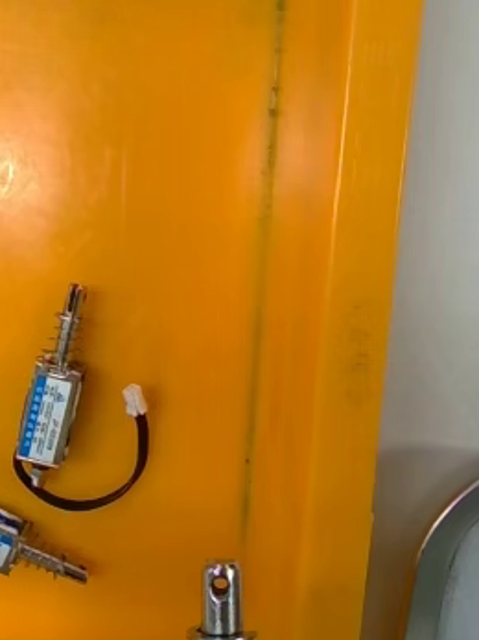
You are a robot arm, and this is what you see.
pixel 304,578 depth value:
16.7 centimetres
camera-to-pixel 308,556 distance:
16.6 centimetres
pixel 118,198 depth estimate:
21.9 centimetres
